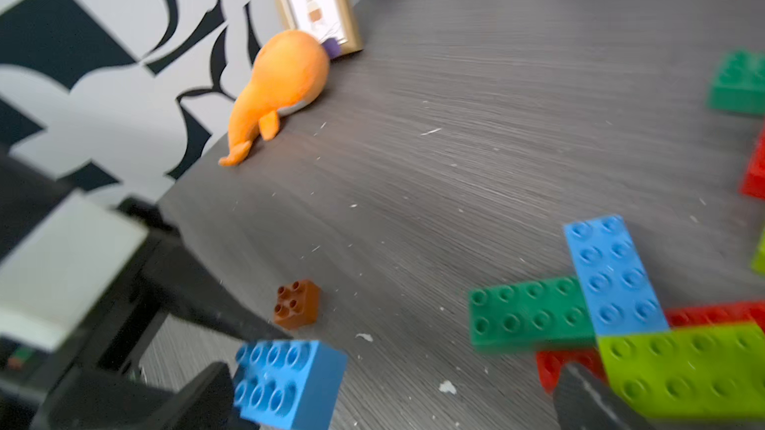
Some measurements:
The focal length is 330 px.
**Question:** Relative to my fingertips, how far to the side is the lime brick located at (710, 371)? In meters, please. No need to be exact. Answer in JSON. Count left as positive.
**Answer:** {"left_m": -0.13}

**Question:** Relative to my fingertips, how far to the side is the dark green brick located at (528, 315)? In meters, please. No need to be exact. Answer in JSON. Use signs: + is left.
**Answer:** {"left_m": -0.07}

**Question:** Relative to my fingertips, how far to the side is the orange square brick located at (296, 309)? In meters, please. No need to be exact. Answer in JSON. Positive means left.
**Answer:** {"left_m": 0.09}

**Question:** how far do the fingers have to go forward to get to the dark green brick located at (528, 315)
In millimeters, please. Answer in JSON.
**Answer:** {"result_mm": 75}

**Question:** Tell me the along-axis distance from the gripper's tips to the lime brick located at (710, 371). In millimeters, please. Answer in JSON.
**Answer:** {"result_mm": 33}

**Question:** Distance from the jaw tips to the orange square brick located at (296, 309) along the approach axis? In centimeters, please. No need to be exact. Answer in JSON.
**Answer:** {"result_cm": 15}

